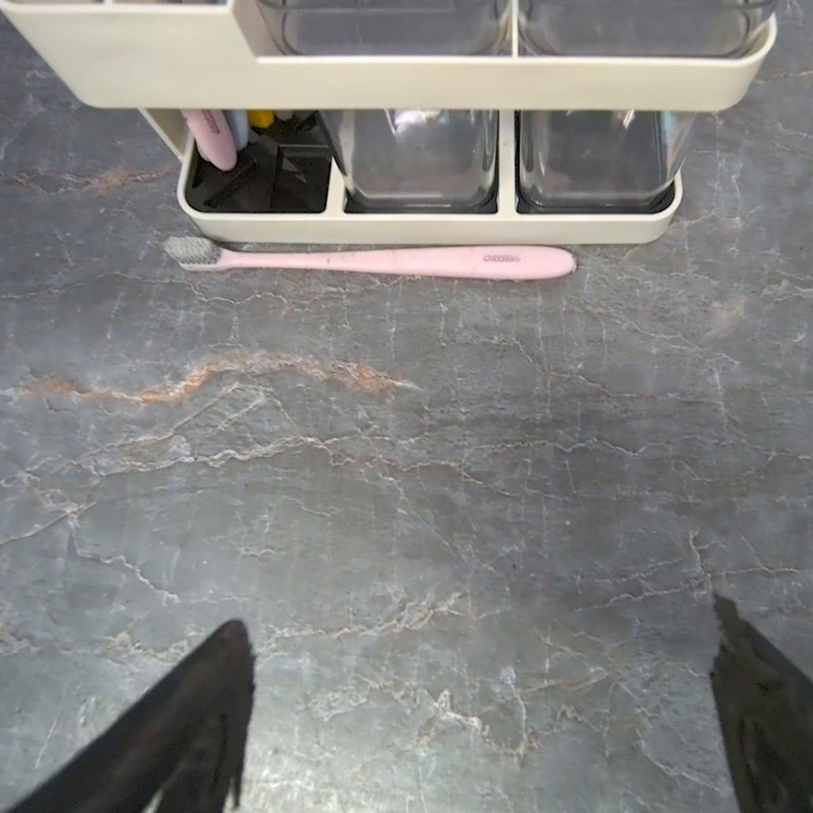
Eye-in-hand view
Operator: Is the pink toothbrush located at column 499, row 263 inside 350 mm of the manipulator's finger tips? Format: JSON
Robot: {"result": true}
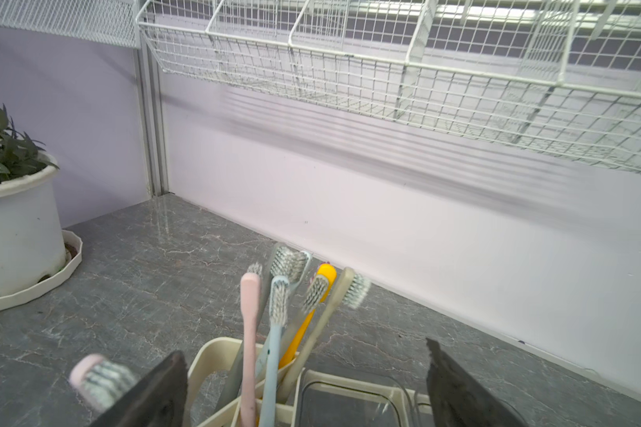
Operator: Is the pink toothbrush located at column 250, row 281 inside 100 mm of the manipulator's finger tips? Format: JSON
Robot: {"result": true}
